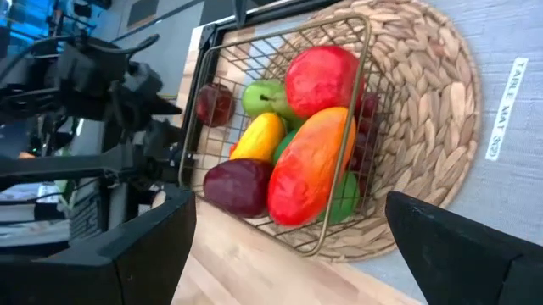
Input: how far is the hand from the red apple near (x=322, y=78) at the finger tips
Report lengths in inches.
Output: 7.1
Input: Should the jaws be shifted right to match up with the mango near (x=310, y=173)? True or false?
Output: True
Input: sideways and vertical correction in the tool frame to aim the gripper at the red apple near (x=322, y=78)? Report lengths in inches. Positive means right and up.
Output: 1.6, 1.3
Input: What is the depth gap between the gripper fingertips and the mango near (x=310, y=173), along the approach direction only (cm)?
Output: 12.0
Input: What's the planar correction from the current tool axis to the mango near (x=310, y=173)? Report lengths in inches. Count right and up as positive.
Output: 1.0, -1.6
